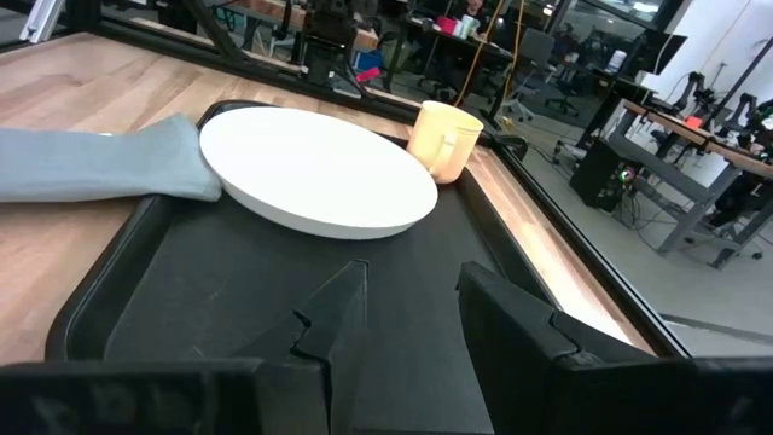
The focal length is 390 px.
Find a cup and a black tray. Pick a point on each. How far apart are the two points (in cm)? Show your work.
Cup: pixel (447, 128), depth ~ 50.8 cm
Black tray: pixel (202, 272), depth ~ 28.1 cm
Difference across the image ~ 26.2 cm
Depth difference = 50.8 - 28.1 = 22.7 cm
Straight-line distance = sqrt(difference across the image**2 + depth difference**2) = sqrt(26.2**2 + 22.7**2) = 34.7 cm
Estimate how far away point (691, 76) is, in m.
3.24
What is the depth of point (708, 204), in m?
2.72
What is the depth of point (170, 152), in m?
0.34
